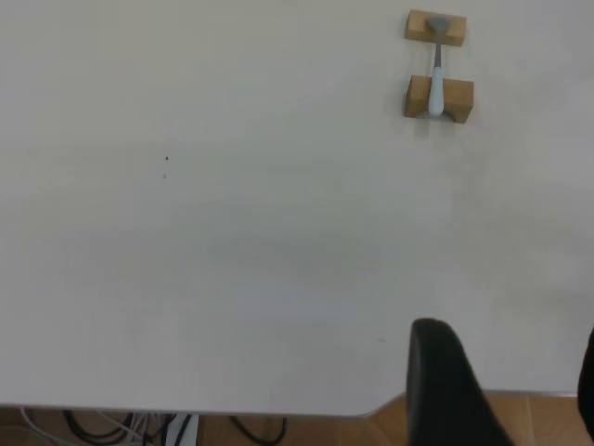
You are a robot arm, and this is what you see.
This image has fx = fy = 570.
Is it the case that the spot at pixel (295, 173) is closer to the camera than the spot at pixel (125, 354)? True or false? false
I need to know which of the spot at pixel (517, 367) and the spot at pixel (572, 32) is farther from the camera. the spot at pixel (572, 32)
is the spot at pixel (32, 413) closer than 1m to the camera
True or false? false
What's the range from the camera to the spot at pixel (482, 334)? 0.486m
Is the spot at pixel (391, 202) nearer than 0.3m to the camera or not? True or false? false
